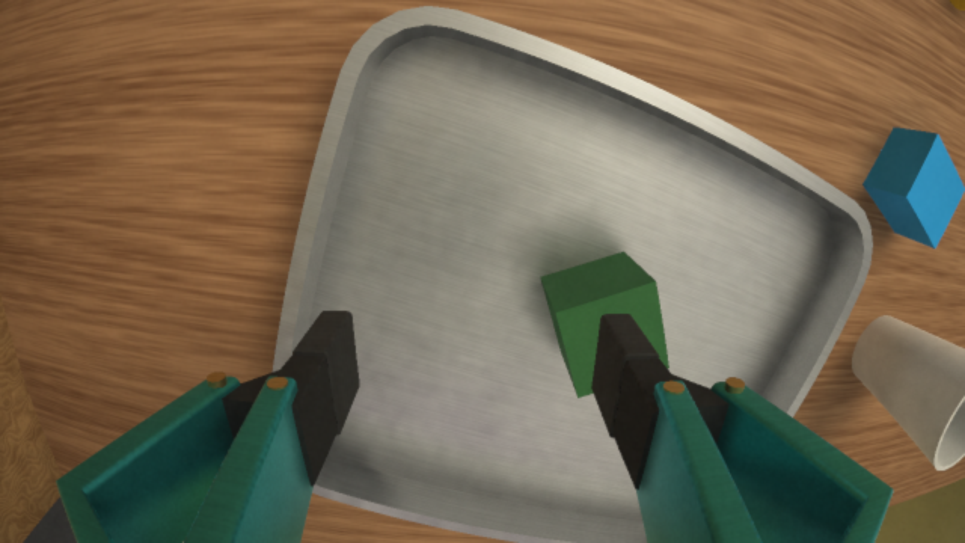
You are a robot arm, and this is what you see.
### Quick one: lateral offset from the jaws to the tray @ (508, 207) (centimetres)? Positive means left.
-1.4

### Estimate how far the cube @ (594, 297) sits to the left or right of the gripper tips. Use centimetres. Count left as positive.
-4.6

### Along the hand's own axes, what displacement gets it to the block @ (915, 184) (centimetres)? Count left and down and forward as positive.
[-23.2, -5.3, 5.8]

